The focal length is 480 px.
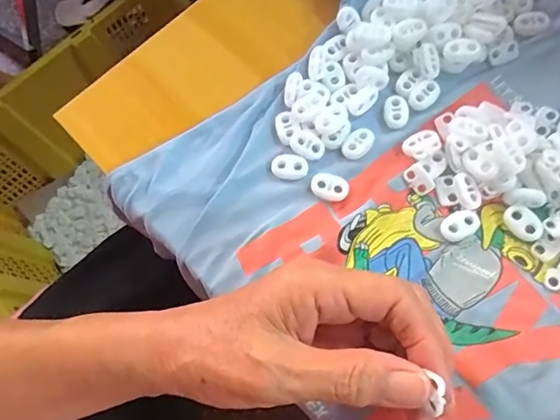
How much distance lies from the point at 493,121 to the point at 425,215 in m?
0.069

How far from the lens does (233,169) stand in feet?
0.980

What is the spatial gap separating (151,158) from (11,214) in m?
0.662

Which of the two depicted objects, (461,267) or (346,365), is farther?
(461,267)

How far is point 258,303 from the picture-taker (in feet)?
0.699

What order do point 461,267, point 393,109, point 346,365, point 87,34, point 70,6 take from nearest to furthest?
point 346,365 → point 461,267 → point 393,109 → point 87,34 → point 70,6

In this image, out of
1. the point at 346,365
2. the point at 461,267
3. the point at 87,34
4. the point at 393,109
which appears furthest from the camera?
the point at 87,34

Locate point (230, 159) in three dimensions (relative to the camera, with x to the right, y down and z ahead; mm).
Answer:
(-31, -32, 304)

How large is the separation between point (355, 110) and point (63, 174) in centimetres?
70.8

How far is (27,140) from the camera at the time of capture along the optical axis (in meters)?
0.776

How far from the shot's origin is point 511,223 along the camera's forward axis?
0.275 m

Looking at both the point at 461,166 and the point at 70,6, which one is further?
the point at 70,6

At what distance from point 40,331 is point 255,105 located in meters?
0.182

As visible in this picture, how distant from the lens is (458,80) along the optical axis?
311 mm

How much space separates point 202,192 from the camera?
11.74 inches

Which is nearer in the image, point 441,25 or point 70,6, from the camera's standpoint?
point 441,25

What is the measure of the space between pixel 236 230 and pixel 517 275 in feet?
0.533

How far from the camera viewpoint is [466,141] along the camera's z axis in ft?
0.918

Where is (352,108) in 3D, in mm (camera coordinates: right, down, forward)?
(46, -65, 305)

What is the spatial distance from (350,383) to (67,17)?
1080 millimetres

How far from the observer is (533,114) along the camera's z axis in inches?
11.59

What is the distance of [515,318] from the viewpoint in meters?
0.261

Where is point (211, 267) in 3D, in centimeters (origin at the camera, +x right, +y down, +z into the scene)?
(-4.1, 3.4, 28.6)
